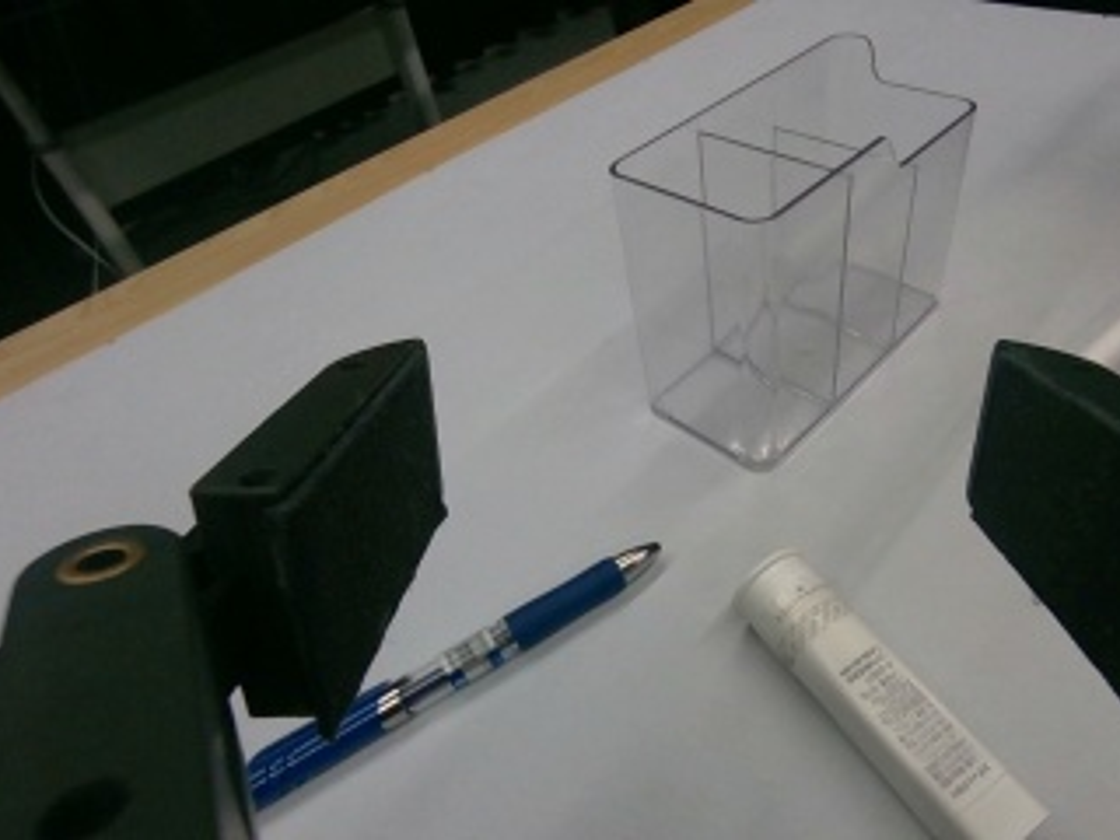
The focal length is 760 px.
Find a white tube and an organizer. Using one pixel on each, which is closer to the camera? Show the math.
White tube: pixel (950, 778), depth ~ 17.7 cm
Organizer: pixel (782, 257), depth ~ 21.3 cm
Comparison: 17.7 < 21.3
Closer: white tube
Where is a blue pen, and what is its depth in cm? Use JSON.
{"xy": [302, 754], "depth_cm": 21.2}
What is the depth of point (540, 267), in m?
0.385
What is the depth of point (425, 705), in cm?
22.4
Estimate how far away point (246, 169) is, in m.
1.954
